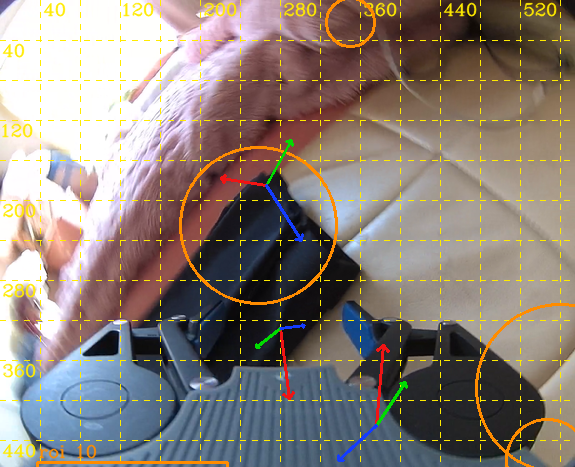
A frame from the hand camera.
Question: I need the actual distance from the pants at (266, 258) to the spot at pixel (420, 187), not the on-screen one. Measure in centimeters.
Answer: Roughly 12.7cm

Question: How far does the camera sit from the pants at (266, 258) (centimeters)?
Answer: Roughly 18.7cm

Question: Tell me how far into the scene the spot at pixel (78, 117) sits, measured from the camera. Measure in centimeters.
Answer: Roughly 156.7cm

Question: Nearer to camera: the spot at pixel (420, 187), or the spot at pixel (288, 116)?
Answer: The spot at pixel (420, 187)

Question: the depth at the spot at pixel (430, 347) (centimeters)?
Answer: Roughly 7.8cm

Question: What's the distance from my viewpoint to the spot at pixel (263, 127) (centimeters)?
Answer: Roughly 34.8cm

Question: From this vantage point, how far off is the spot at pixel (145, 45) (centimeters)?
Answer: Roughly 153.3cm

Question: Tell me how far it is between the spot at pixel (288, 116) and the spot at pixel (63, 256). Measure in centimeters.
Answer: Roughly 220.3cm

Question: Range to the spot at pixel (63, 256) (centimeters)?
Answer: Roughly 158.3cm

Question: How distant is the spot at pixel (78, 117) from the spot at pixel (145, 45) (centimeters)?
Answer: Roughly 83.1cm

